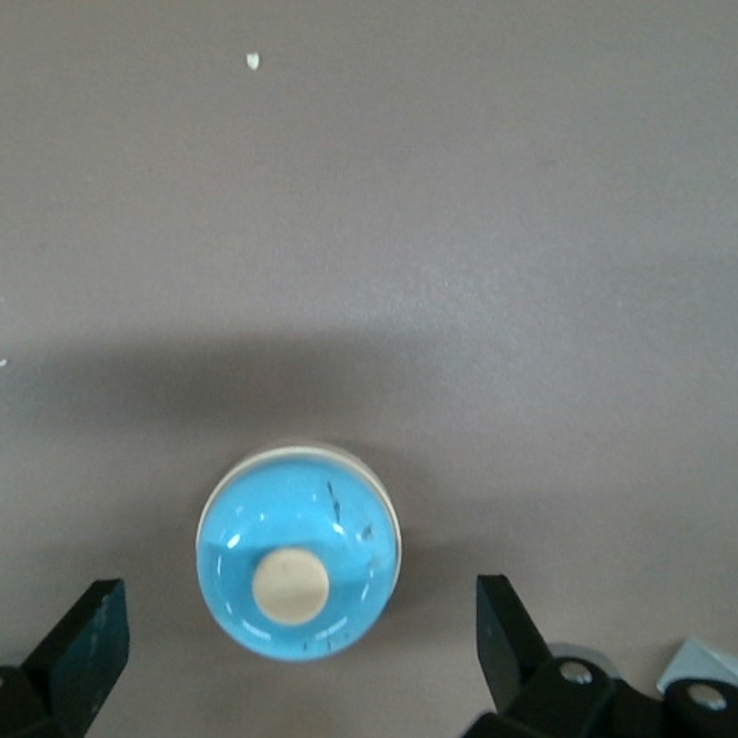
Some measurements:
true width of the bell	6 cm
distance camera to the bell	16 cm
